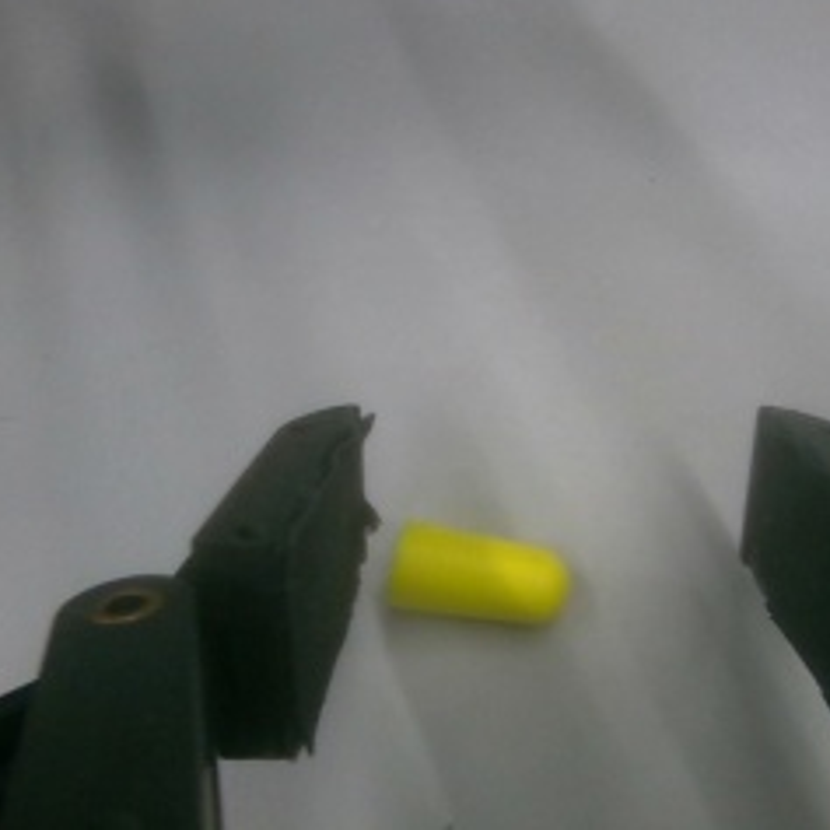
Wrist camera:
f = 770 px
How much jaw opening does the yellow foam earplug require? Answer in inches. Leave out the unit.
0.4

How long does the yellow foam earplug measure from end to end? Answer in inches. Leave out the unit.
0.9

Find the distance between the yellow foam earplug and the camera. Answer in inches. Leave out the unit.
4.1

